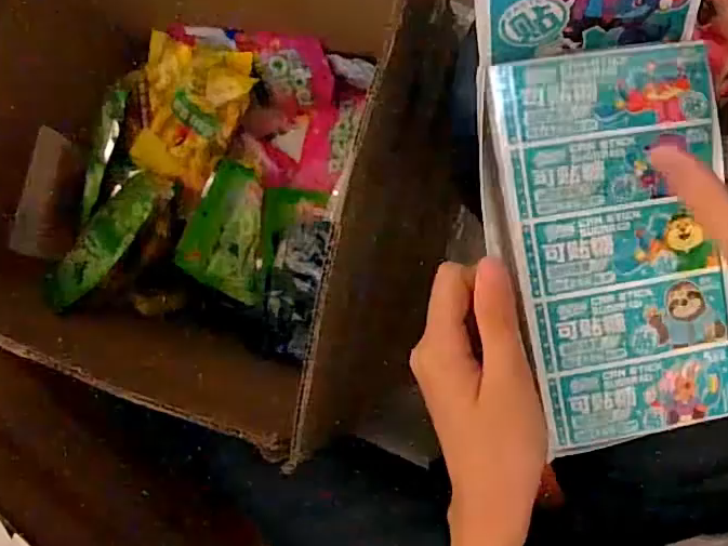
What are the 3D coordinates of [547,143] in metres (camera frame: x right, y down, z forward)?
(0.086, -0.062, 0.304)

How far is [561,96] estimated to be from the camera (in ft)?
0.965

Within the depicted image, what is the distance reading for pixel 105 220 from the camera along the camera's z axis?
816 mm

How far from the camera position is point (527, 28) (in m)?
0.282

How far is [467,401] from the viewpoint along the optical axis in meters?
0.297

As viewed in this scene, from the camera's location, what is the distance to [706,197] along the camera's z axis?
229mm

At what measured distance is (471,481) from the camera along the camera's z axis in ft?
0.987

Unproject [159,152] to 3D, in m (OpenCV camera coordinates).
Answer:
(-0.265, -0.144, 0.803)

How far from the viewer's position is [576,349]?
328 mm

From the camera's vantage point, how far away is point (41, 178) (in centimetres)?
81.7

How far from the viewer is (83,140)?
0.854 metres
